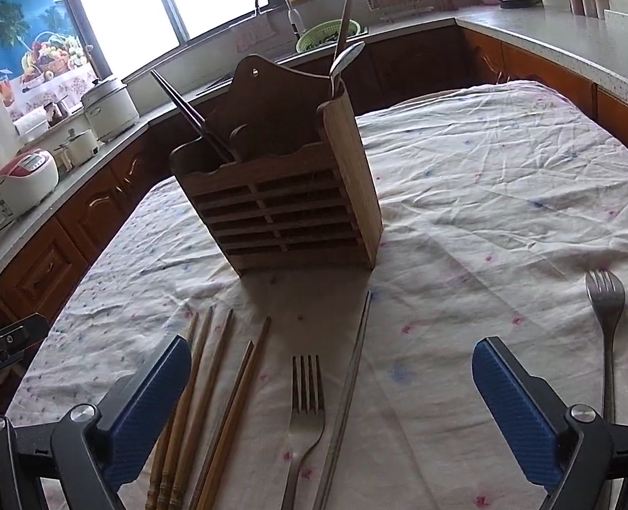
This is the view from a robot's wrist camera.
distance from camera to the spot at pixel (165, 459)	21.4 cm.
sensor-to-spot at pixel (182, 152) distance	29.4 cm.
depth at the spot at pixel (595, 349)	16.4 cm.
